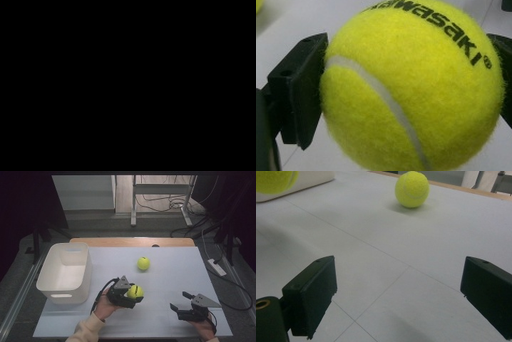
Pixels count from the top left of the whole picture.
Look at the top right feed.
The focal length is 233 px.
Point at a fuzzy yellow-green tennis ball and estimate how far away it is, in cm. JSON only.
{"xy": [410, 86], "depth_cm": 5.5}
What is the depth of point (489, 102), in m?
0.064
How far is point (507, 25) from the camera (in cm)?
28.5
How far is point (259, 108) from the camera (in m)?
0.067
